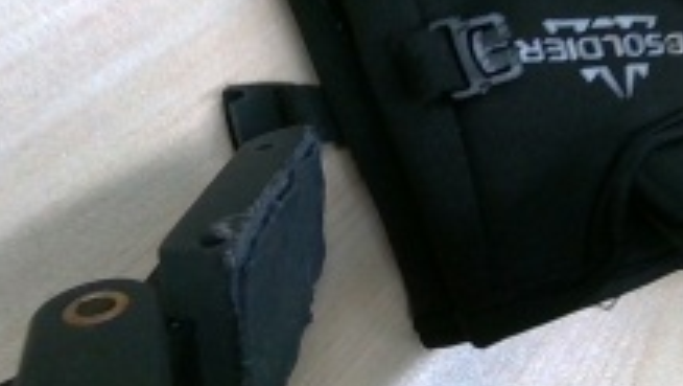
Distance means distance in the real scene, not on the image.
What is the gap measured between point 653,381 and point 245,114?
3.85 inches

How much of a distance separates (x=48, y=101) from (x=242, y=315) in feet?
0.190

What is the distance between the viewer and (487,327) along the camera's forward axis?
12.1 centimetres

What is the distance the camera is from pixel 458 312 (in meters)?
0.122

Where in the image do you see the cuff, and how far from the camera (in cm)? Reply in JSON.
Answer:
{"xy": [527, 70], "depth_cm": 11.5}

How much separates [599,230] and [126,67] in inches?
3.32

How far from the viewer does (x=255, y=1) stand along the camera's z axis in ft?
0.405

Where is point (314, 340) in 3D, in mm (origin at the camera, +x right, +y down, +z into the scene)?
(-4, 24, 115)

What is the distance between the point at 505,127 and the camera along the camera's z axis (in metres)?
0.110

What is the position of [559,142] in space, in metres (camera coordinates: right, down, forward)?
(0.039, -0.009, 0.116)

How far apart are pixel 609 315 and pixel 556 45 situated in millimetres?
57

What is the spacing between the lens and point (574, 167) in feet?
0.388

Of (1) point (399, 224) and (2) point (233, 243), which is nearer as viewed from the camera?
(2) point (233, 243)

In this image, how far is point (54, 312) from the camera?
68mm

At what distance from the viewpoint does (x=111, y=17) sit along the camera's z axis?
0.375ft

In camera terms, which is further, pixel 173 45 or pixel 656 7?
pixel 656 7

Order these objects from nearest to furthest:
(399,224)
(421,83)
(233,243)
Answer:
1. (233,243)
2. (421,83)
3. (399,224)

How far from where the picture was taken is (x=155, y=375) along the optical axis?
5.9 centimetres
